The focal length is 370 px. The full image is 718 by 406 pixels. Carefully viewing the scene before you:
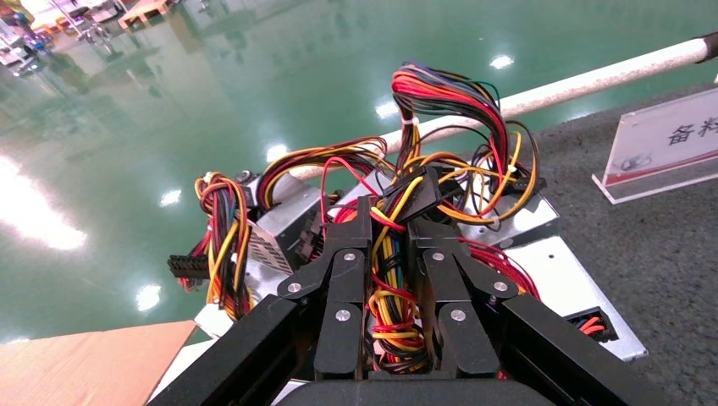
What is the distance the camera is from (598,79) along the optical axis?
1.512ft

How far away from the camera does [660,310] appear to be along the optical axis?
1.113 ft

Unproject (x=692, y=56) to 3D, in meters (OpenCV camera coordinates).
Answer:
(0.397, -0.181, 0.440)

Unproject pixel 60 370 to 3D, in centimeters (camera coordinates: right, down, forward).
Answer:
(-35.1, 19.1, 42.6)

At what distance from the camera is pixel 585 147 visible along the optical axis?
19.44 inches

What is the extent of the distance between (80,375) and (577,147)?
0.674m

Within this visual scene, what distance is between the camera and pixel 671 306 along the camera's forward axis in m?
0.339

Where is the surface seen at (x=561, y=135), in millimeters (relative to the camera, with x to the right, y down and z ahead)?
(283, -101, 520)

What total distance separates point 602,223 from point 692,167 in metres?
0.130

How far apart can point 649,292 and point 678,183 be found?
15.5 cm

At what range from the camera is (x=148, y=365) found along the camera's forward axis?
0.398m

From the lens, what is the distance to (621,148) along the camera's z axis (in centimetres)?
40.8

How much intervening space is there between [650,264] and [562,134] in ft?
0.727

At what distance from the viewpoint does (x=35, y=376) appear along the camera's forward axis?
0.429 m

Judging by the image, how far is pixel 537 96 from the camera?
0.458 metres

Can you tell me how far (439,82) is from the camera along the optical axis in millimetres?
230

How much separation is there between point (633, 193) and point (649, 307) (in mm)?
146

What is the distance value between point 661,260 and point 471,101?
0.300m
